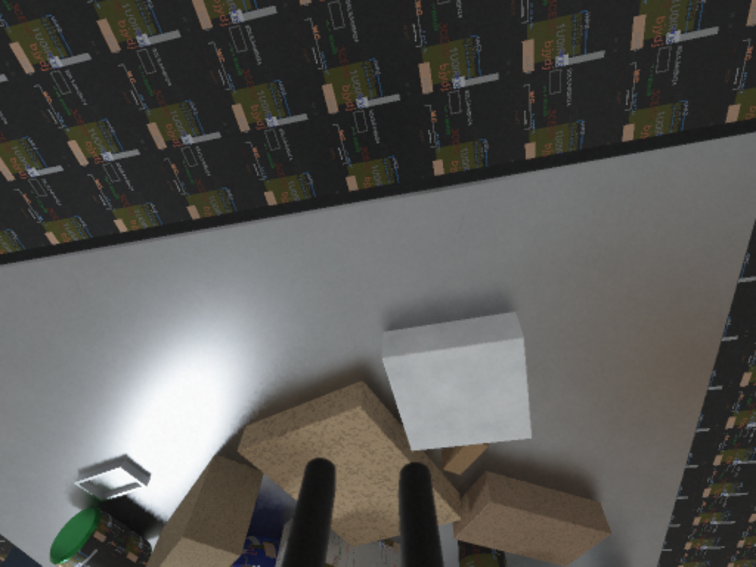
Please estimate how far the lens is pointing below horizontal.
Approximately 55°.
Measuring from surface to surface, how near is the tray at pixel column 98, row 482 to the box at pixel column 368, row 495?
Approximately 18.3 cm.
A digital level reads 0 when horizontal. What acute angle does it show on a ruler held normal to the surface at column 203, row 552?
Approximately 89°.
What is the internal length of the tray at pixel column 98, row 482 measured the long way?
Approximately 7.7 cm.
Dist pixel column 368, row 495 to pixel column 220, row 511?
Approximately 16.6 cm.
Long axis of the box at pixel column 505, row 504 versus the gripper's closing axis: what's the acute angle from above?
Approximately 18°.
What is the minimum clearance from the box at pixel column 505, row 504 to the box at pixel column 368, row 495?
Approximately 0.7 cm.
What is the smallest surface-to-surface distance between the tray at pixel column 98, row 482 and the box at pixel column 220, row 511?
Approximately 5.0 cm.
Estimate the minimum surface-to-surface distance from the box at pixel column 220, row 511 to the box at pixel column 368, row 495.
Approximately 3.9 cm.
